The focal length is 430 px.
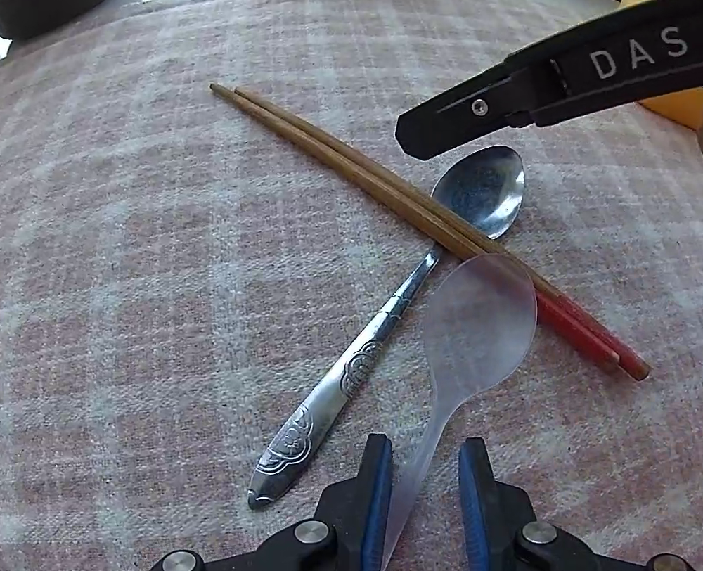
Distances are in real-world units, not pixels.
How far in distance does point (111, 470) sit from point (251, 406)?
5.2cm

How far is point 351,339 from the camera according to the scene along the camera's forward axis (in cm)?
14.0

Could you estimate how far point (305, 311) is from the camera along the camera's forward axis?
5.66 inches

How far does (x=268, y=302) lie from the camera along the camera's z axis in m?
0.14

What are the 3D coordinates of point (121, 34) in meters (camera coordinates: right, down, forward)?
(-0.166, -0.176, 0.233)

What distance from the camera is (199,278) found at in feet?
0.48

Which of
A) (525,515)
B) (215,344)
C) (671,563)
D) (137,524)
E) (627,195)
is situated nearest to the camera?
(671,563)

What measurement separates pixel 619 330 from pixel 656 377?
0.03 m

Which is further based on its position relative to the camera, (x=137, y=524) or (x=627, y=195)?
(x=627, y=195)

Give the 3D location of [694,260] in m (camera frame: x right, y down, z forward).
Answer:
(0.176, -0.019, 0.174)

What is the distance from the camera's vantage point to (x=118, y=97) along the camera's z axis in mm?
197

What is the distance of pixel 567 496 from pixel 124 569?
0.15m

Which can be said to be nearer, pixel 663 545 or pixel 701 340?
pixel 663 545

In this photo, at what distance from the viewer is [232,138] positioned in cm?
18.1

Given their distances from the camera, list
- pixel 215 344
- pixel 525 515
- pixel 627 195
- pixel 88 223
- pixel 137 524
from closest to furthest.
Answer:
pixel 525 515 < pixel 137 524 < pixel 215 344 < pixel 88 223 < pixel 627 195

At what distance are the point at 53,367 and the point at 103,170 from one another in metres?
0.09

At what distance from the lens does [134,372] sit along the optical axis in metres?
0.13

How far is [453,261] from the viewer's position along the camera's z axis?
158 mm

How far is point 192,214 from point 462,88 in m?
0.11

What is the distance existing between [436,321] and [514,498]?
0.236ft

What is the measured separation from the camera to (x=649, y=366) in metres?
0.13

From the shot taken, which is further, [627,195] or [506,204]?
[627,195]

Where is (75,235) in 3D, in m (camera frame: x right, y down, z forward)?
(-0.115, -0.024, 0.153)
